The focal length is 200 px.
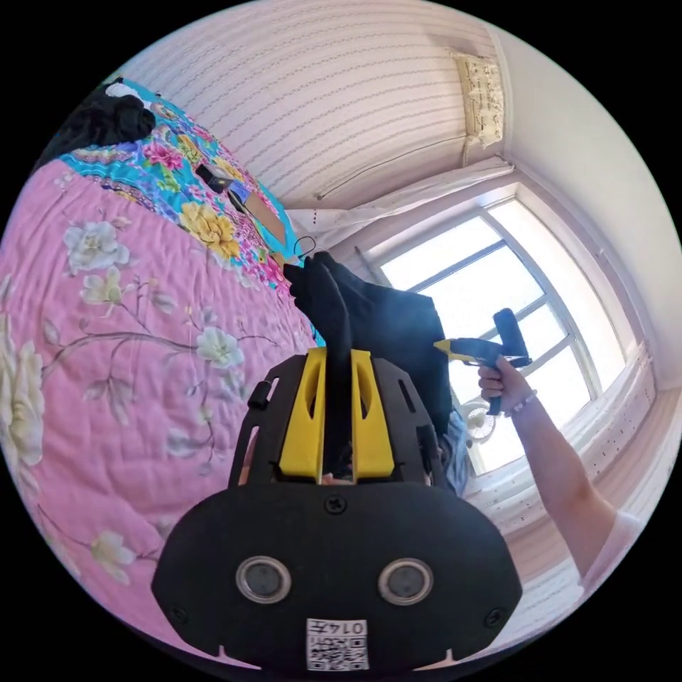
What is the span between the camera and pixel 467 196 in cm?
147.1

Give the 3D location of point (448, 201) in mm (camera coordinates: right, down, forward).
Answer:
(1053, -1480, 1527)

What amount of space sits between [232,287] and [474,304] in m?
1.805

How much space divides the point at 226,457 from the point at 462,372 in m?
1.670

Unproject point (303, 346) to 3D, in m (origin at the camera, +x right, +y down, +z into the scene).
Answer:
(-0.135, -0.008, 0.664)

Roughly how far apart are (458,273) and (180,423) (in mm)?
2059

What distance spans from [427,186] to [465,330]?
1408mm

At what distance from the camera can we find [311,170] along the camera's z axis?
1.256 metres

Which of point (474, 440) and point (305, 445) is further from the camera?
point (474, 440)

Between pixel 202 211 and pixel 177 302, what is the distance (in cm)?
40.8

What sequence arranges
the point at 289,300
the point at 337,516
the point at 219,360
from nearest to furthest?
the point at 337,516 < the point at 219,360 < the point at 289,300

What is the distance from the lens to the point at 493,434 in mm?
1126

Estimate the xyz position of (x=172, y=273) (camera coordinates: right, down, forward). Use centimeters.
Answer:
(-33.6, -14.7, 29.1)

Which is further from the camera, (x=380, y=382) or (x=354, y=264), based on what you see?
(x=354, y=264)

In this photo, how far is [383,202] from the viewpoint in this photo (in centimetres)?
152.9

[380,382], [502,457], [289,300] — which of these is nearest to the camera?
[380,382]

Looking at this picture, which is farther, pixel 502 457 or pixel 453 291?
pixel 453 291

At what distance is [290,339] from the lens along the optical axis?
608 mm

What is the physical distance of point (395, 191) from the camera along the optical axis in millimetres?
1520

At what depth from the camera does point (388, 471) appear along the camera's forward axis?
0.060 metres

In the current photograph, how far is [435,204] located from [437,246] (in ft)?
1.441

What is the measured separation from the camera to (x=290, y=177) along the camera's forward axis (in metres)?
1.254

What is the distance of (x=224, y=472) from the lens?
23.1cm
